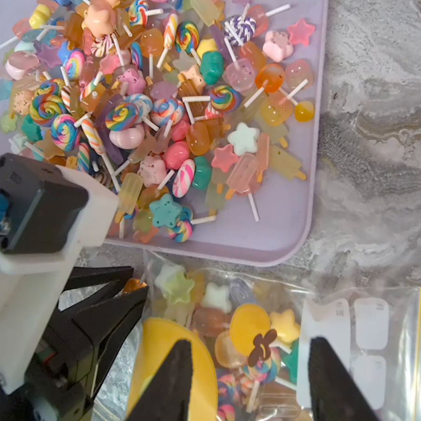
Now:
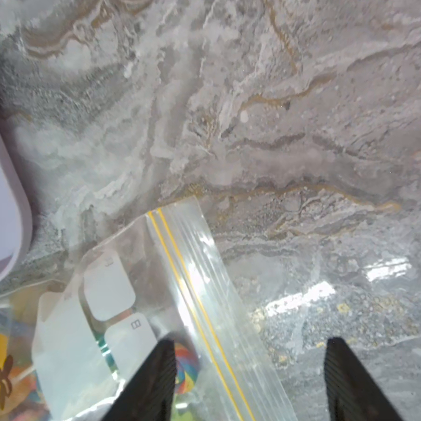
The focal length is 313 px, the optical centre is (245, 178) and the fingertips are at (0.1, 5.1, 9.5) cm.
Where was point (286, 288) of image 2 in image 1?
out of view
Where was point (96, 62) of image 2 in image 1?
[405, 161]
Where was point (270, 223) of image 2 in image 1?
out of view
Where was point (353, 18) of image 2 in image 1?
out of view
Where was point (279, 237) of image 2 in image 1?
out of view
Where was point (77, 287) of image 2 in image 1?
[348, 310]
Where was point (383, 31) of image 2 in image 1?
out of view
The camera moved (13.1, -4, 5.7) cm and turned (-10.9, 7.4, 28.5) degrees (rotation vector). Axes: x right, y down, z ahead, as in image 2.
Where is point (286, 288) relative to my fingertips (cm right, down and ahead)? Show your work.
Match in image 1: out of view, so can't triangulate
Estimated depth ≈ 16.1 cm
Right of the camera ≈ 2.1 cm
Down from the camera ≈ 5.3 cm
From the fingertips = (right, down, depth) - fingertips = (2.1, 5.3, 16.1) - (0.1, 5.1, 9.5) = (2.0, 0.2, 6.6) cm
Is that point where the fingertips would close? no
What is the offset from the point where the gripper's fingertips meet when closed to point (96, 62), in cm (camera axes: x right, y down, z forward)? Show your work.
Match in image 1: (405, 161)
Lens distortion: small
With the camera's turn undone = (405, 161) rotated by (10.9, -7.4, -28.5) degrees = (324, 39)
Parallax in x = 324 - 96 = 228 px
Pixels from centre = 324 - 245 = 79 px
Depth = (focal length · move right - pixels from centre · move ahead) / parallax = (313 · 13.1 - 79 · 5.7) / 228 = (4100.3 - 450.3) / 228 = 3650 / 228 = 16.0 cm
Right of the camera ≈ -7.6 cm
Down from the camera ≈ -5.5 cm
From the fingertips = (right, down, depth) - fingertips = (-7.6, -5.5, 16.0) - (0.1, 5.1, 9.5) = (-7.7, -10.6, 6.5) cm
Is that point where the fingertips would close? no
